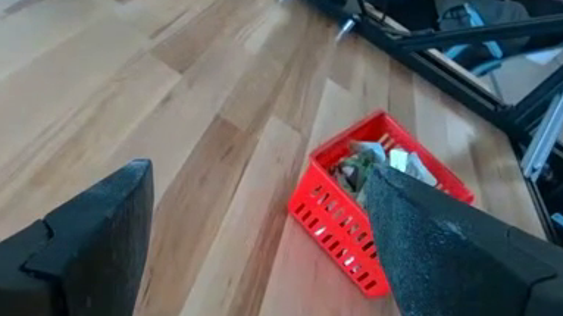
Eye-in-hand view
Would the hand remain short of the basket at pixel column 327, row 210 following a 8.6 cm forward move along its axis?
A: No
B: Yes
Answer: B
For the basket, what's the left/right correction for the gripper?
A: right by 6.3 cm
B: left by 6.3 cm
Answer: A
